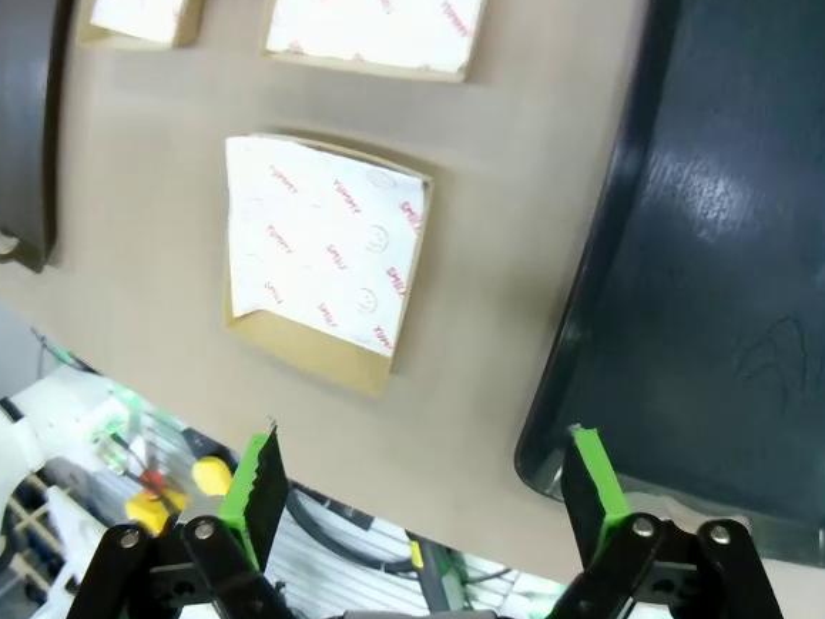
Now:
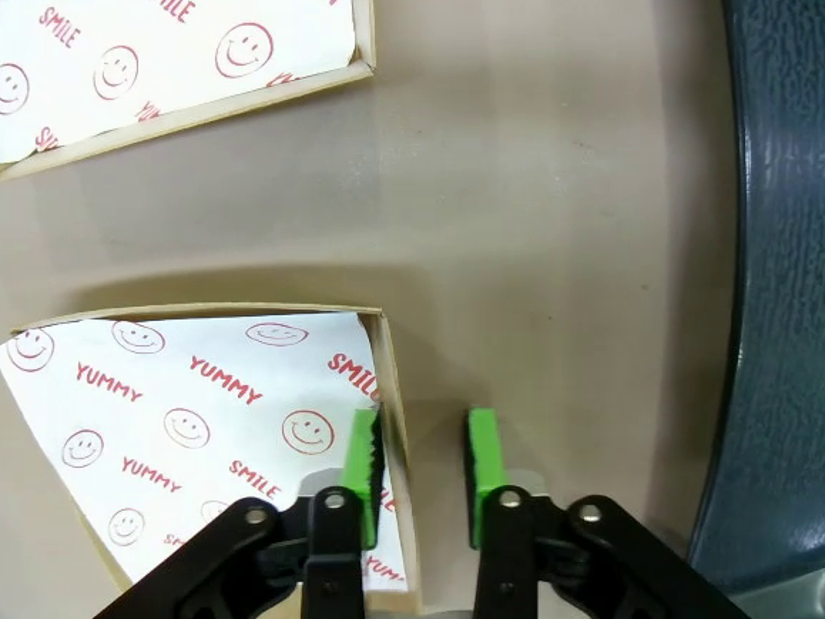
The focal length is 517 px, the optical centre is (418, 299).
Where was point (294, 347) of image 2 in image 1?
[386, 190]
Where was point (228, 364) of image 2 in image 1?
[351, 189]
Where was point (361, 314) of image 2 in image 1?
[423, 181]
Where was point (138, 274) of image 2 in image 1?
[322, 130]
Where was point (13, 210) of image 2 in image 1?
[257, 72]
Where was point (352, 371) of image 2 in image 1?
[410, 213]
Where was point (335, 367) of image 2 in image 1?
[402, 208]
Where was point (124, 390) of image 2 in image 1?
[290, 186]
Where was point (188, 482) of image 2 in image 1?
[298, 250]
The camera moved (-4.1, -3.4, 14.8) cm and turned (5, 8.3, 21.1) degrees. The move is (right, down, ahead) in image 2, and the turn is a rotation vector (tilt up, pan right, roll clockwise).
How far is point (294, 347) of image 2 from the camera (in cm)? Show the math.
In image 1: (386, 190)
Lens distortion: small
Without the rotation = (386, 190) rotated by (-5, -8.3, -21.1) degrees = (283, 266)
Disparity in y = 266 − 347 = -81 px
Pixels from centre = 266 − 299 = -33 px
Depth = (focal length × move down − pixels from centre × move ahead) / disparity = (517 × (-3.4) − (-33) × 14.8) / (-81) = (-1757.8 − (-488.4)) / (-81) = -1269.4 / (-81) = 15.7 cm
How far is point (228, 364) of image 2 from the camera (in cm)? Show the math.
In image 1: (351, 189)
Lens distortion: too large to triangulate
Depth by eye ≈ 15.0 cm
